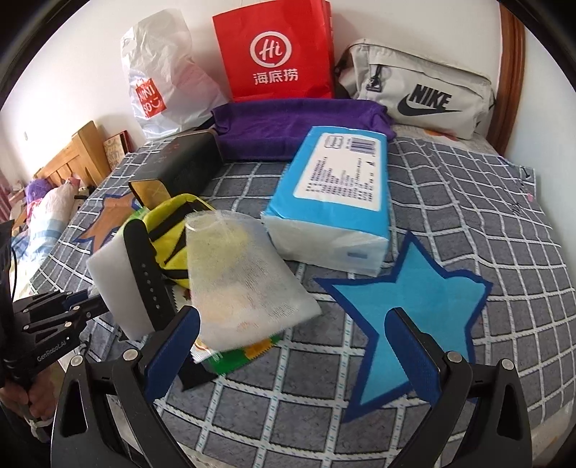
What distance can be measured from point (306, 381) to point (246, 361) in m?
0.045

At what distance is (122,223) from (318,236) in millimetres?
295

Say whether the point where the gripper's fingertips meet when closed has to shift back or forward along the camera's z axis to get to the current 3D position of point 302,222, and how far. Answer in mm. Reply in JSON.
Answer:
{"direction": "forward", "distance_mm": 20}

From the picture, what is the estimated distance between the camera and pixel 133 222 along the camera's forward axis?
0.136 m

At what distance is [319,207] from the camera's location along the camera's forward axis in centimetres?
15.2

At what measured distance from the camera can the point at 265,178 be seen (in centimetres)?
27.4

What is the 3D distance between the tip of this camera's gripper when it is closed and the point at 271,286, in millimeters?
22

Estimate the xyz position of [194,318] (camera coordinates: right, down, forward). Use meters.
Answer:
(-0.049, 0.036, 0.098)

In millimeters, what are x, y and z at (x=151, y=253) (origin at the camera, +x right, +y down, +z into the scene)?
(-104, 6, 138)

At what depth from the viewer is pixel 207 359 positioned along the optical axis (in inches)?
5.35

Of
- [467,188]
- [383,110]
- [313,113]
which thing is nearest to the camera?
[467,188]

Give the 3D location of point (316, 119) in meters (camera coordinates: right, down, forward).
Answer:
(0.047, -0.244, 0.379)

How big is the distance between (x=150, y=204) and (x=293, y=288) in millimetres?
226

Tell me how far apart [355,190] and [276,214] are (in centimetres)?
6.2

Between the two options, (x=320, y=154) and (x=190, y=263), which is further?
(x=320, y=154)

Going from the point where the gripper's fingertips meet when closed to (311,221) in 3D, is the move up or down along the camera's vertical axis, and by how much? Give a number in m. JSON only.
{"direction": "up", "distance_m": 0.052}

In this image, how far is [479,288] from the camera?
14.3 cm

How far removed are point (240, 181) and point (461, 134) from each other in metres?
0.468

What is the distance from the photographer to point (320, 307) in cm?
16.2

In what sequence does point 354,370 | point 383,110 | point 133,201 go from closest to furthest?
point 354,370, point 133,201, point 383,110

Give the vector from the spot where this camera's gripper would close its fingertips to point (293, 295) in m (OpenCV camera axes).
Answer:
(-0.001, -0.002, 0.017)

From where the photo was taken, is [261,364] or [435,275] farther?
[435,275]

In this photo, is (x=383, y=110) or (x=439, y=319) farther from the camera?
(x=383, y=110)

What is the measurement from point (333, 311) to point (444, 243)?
0.132 m

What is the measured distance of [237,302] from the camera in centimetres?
12.6

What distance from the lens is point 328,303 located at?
16.3 centimetres

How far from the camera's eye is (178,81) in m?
0.322
